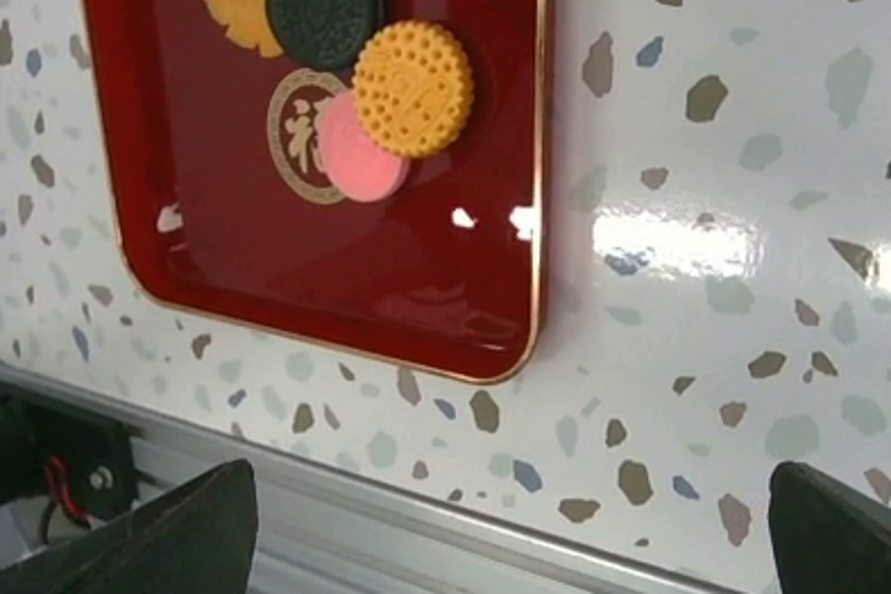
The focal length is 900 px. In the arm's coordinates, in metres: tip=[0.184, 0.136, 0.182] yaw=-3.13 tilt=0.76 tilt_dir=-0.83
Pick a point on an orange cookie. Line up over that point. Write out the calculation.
Orange cookie: at (413, 69)
Going straight down, the gripper lands at: (803, 282)
Offset right in the image ≈ -0.140 m
Offset up in the image ≈ 0.065 m
Image right, in the arm's axes = (cos(yaw), sin(yaw)) = (cos(-3.13), sin(-3.13)) = (-1.000, -0.012)
Image up, in the arm's axes = (-sin(yaw), cos(yaw)) = (0.012, -1.000)
Move = offset right × image right + offset up × image up = -0.140 × (-1.000, -0.012) + 0.065 × (0.012, -1.000) = (0.141, -0.063) m
New position = tip + move = (0.184, 0.136) + (0.141, -0.063) = (0.325, 0.073) m
Length of the move = √(0.141² + (-0.063)²) = 0.154 m
Lined up before moving (within 0.02 m)? 0.154 ≥ 0.02, so no
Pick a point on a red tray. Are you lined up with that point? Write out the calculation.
Red tray: at (427, 277)
Going straight down, the gripper lands at: (803, 282)
Offset right in the image ≈ -0.151 m
Offset up in the image ≈ -0.017 m
Image right, in the arm's axes = (cos(yaw), sin(yaw)) = (cos(-3.13), sin(-3.13)) = (-1.000, -0.012)
Image up, in the arm's axes = (-sin(yaw), cos(yaw)) = (0.012, -1.000)
Move = offset right × image right + offset up × image up = -0.151 × (-1.000, -0.012) + (-0.017) × (0.012, -1.000) = (0.151, 0.019) m
New position = tip + move = (0.184, 0.136) + (0.151, 0.019) = (0.335, 0.155) m
Length of the move = √(0.151² + 0.019²) = 0.152 m
Lined up (within 0.02 m)? 0.152 ≥ 0.02, so no
